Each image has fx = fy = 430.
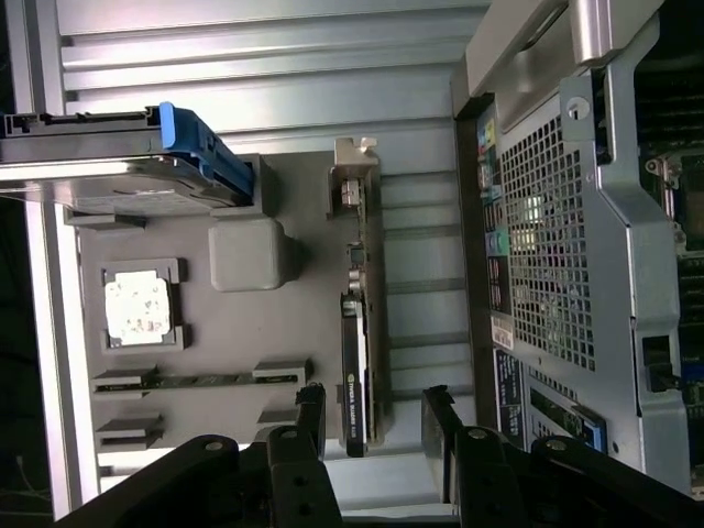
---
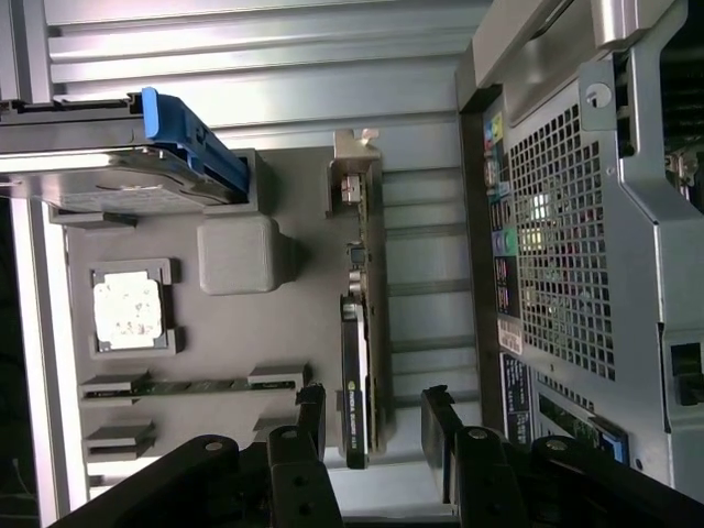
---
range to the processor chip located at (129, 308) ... 0.282 meters
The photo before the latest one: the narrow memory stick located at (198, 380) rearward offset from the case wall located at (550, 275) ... 0.090 meters
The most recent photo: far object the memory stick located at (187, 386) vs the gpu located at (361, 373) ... The memory stick
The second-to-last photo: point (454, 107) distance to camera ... 0.298 meters
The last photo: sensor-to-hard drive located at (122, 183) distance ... 0.181 meters
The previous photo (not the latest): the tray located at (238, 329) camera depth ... 0.312 meters
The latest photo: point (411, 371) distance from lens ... 0.306 meters
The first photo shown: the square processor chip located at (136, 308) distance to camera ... 0.295 meters
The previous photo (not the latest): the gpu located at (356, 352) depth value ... 0.237 meters
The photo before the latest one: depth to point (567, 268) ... 0.193 meters
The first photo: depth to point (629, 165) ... 0.164 meters
